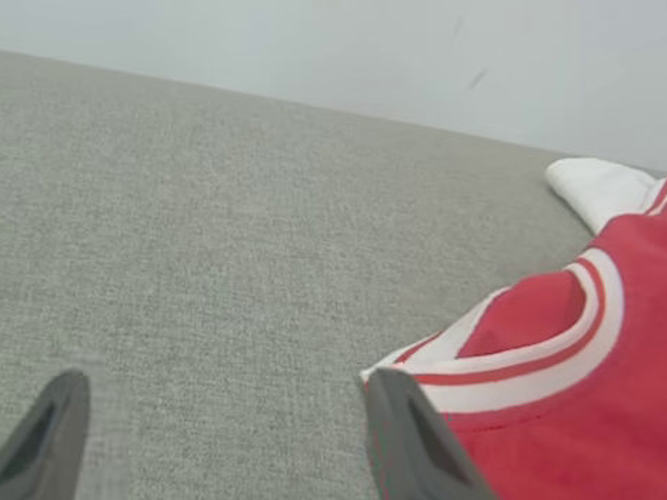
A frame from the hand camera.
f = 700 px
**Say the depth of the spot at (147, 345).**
~0.204 metres

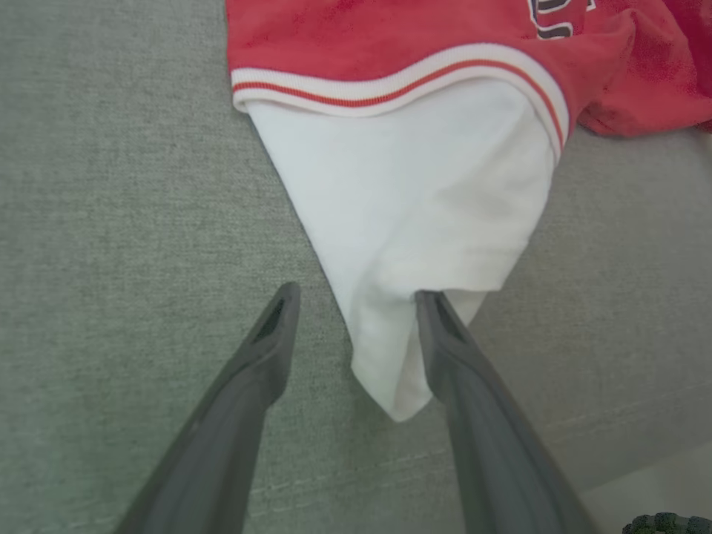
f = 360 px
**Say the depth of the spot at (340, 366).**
~0.112 metres

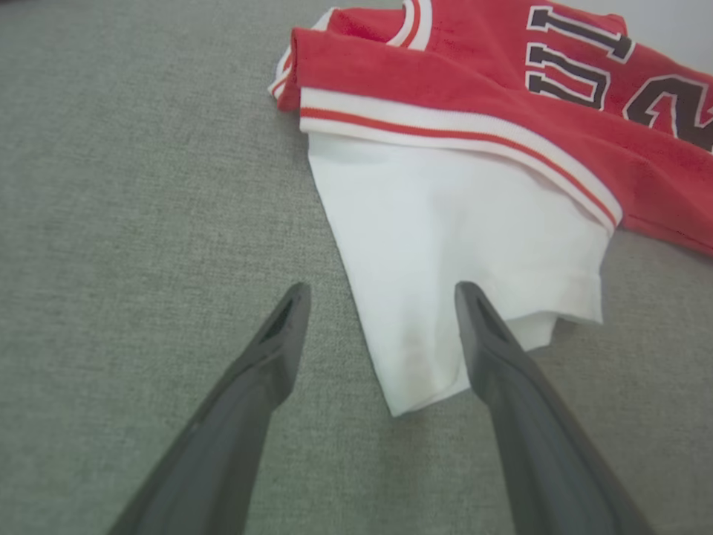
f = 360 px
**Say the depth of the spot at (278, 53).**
~0.200 metres

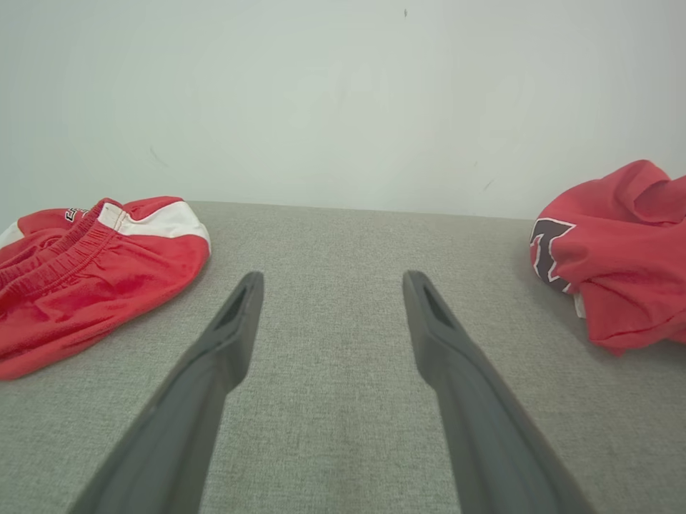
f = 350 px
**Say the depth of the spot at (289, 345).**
~0.236 metres

